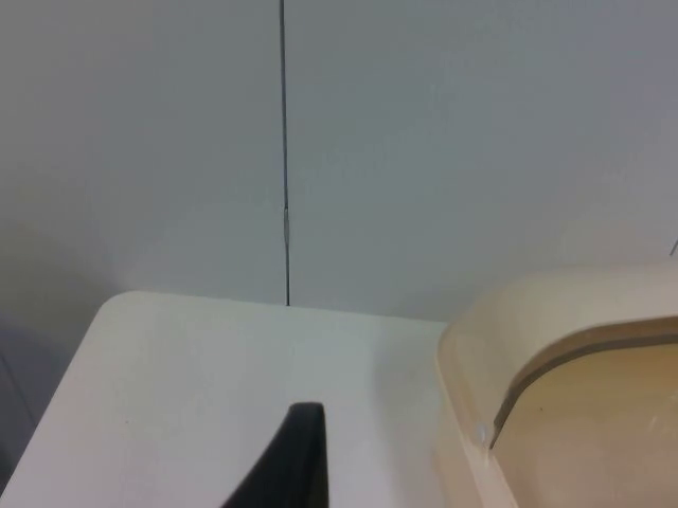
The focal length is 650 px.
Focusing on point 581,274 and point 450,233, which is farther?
point 450,233

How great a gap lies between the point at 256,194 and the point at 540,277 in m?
0.311

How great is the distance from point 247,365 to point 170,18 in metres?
0.352

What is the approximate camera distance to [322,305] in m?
0.768

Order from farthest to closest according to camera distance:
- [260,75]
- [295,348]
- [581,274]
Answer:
[295,348]
[260,75]
[581,274]

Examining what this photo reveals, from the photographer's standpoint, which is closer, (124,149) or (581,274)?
(581,274)

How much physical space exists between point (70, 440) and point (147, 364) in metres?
0.109

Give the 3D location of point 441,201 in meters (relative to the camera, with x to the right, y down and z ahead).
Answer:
(0.098, -0.065, 0.652)

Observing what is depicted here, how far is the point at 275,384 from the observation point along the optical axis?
683 mm

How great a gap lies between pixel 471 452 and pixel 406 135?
0.289m

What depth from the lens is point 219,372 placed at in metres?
0.692

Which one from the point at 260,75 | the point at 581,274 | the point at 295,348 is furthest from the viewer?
the point at 295,348

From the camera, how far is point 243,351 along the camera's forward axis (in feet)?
2.348

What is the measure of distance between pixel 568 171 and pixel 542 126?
0.057m

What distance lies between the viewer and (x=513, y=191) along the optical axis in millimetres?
637

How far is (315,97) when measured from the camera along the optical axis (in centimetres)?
58.8

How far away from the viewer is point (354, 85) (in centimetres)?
57.6

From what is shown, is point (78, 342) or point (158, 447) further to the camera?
point (78, 342)

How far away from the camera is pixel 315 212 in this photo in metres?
0.675

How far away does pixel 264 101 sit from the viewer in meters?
0.594

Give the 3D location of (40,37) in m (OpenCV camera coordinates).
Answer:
(-0.264, -0.199, 0.571)

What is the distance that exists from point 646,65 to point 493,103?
0.411 ft

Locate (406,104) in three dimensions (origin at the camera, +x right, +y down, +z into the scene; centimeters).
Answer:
(5.6, -14.5, 58.4)
